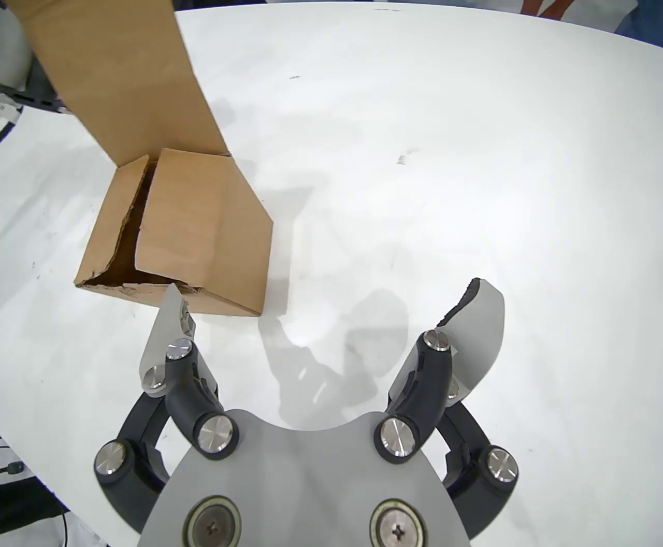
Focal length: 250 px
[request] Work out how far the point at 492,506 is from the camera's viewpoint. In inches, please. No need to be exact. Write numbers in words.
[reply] Two inches
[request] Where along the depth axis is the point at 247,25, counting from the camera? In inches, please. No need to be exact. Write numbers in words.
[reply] Thirteen inches
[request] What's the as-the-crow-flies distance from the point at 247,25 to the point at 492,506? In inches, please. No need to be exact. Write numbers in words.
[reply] Twenty inches
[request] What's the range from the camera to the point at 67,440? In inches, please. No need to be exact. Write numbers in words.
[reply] Seven inches
